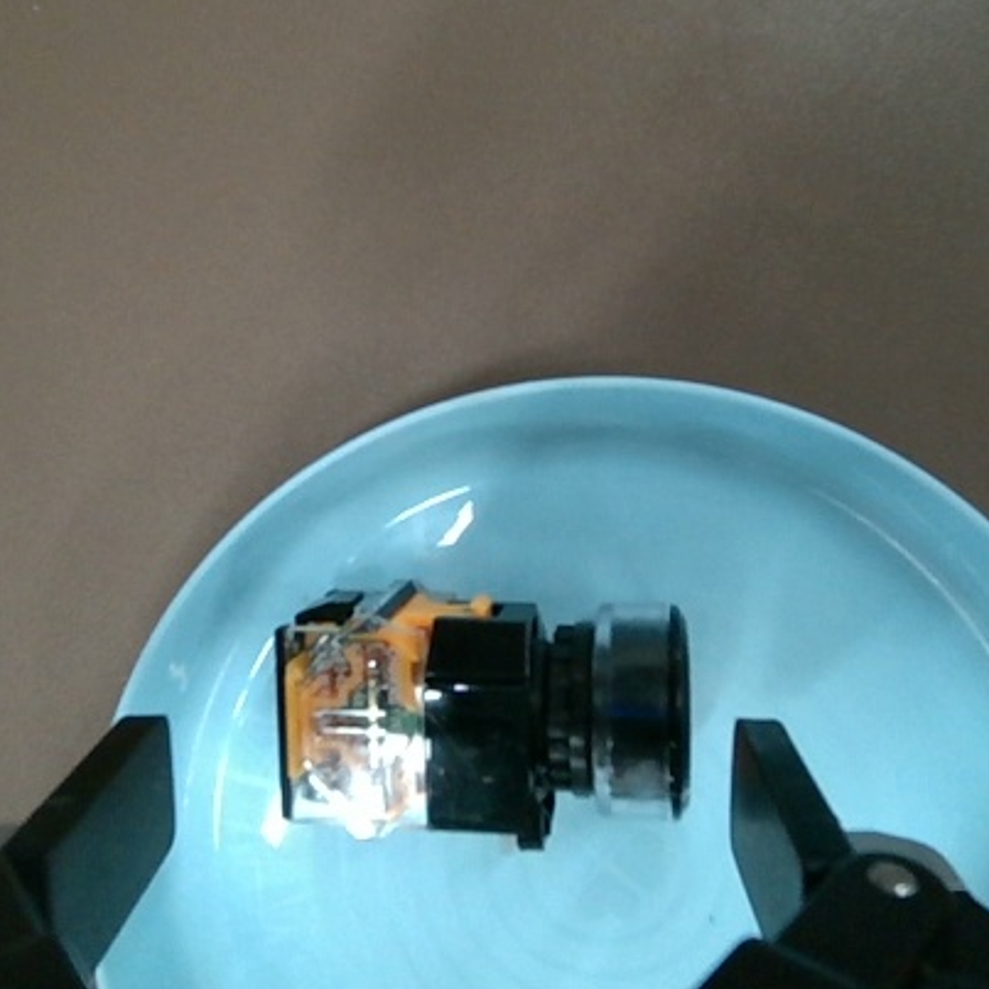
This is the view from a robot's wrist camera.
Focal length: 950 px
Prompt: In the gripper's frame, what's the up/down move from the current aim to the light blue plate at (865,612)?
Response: up 1.1 in

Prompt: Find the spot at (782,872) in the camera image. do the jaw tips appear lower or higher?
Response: higher

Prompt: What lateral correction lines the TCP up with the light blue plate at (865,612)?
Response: right 2.8 in

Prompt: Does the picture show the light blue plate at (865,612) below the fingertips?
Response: no

